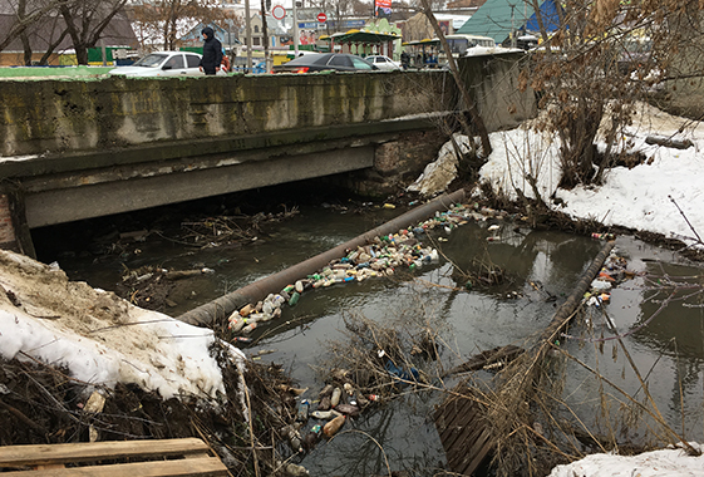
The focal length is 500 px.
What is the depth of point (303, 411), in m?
4.596
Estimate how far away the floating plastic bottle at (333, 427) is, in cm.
439.5
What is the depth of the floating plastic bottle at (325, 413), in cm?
456.2
